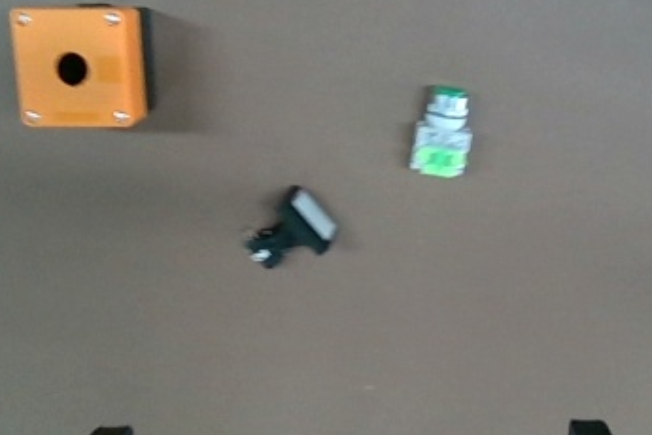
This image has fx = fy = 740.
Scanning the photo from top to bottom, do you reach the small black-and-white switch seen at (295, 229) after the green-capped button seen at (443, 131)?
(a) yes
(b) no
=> a
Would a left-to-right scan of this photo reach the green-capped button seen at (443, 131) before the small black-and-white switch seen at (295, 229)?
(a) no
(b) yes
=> a
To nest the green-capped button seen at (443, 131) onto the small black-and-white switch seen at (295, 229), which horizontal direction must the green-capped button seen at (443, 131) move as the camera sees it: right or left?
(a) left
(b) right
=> a
